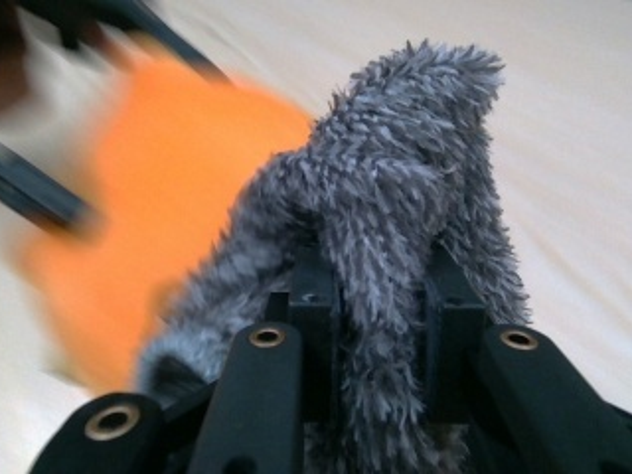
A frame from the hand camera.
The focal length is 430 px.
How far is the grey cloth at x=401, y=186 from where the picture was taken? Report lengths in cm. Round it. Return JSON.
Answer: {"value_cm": 8}
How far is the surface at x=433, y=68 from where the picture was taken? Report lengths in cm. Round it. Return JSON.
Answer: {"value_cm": 9}
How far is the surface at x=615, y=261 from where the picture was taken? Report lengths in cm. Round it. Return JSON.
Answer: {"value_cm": 21}
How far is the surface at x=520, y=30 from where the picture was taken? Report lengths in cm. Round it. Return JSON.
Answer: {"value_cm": 39}
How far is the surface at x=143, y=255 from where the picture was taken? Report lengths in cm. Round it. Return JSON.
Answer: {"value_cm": 14}
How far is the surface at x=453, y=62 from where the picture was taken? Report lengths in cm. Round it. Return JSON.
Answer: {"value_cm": 9}
